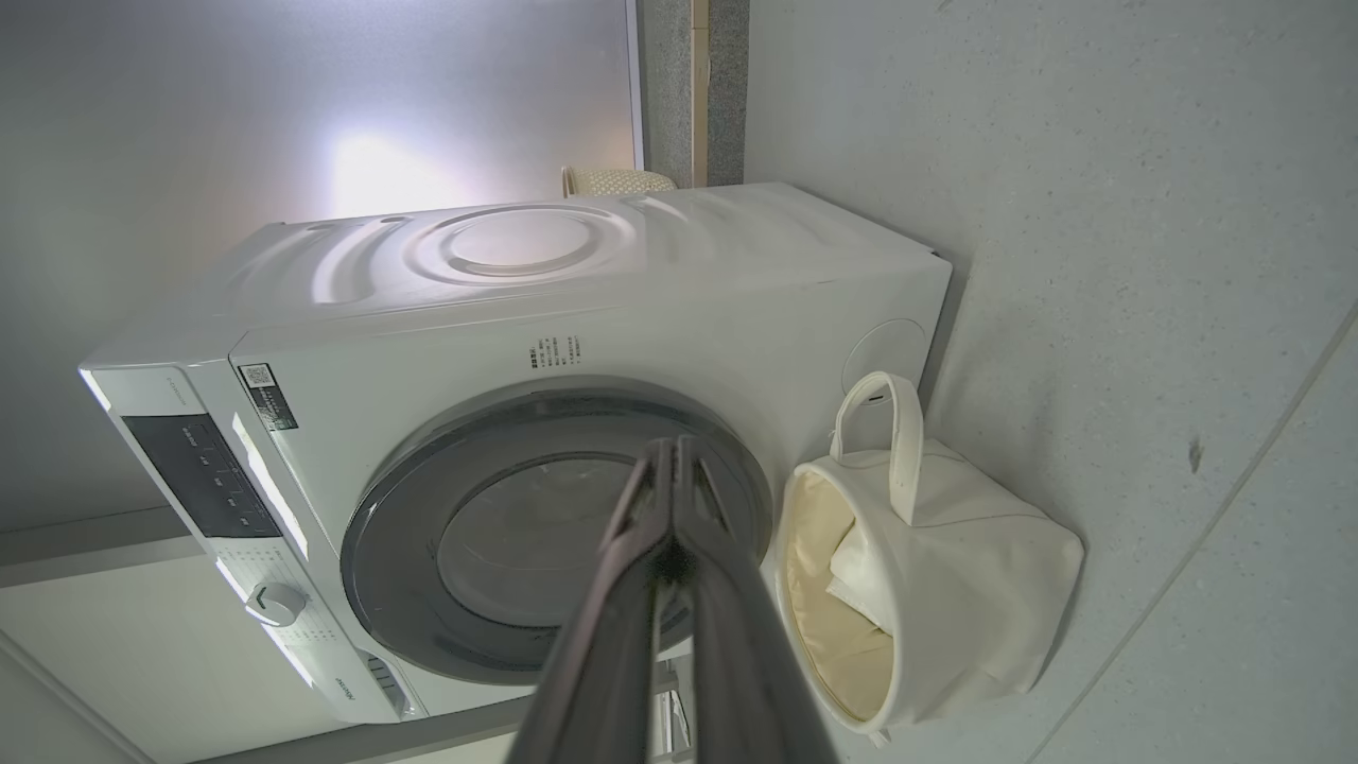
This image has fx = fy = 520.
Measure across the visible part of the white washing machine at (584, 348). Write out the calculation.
Real size ≈ 85.3 cm
Edges: (217, 565), (830, 205)
Apparent size = √((830 - 217)² + (565 - 205)²) = 711 px
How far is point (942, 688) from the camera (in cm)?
49.9
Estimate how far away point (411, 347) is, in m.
0.460
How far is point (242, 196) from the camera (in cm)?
112.5
